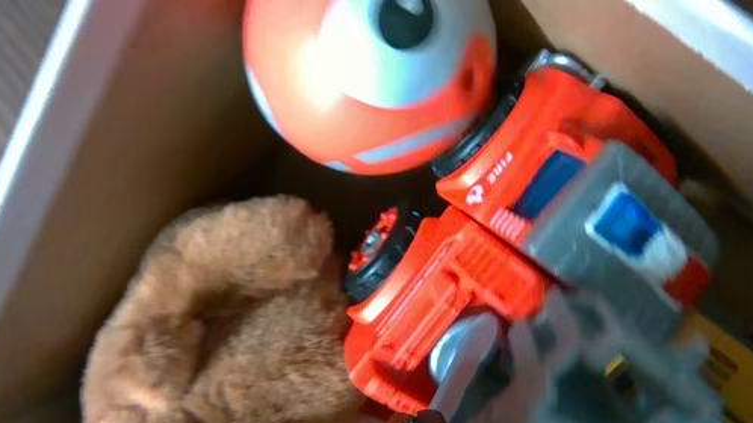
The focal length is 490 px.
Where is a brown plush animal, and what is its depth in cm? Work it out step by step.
Pixel: (216, 390)
Edge pixels: (87, 371), (344, 368)
Apparent size = sqrt((344 - 87)^2 + (371 - 368)^2) = 257 px
True size ≈ 6.9 cm
Distance = focal length * true size / apparent size = 490 * 6.9 / 257 = 13.2 cm
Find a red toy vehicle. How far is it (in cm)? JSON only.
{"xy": [570, 216], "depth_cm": 10.0}
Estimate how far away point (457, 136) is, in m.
0.11
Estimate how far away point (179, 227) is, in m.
0.14
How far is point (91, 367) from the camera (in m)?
0.13
